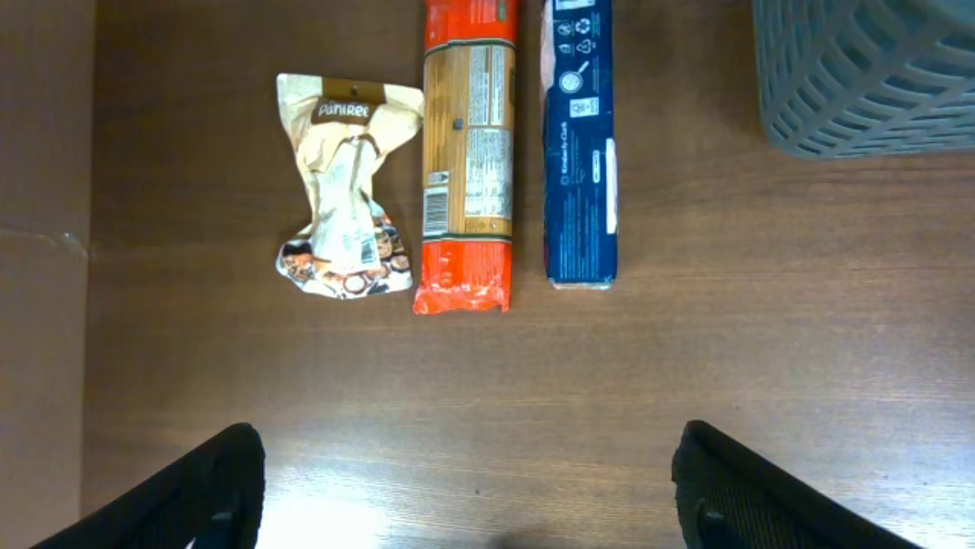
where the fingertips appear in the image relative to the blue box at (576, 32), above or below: below
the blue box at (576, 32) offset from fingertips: 6.9 cm right, then 7.3 cm up, then 36.3 cm forward
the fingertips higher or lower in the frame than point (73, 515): higher
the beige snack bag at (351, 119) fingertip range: 44.1 cm
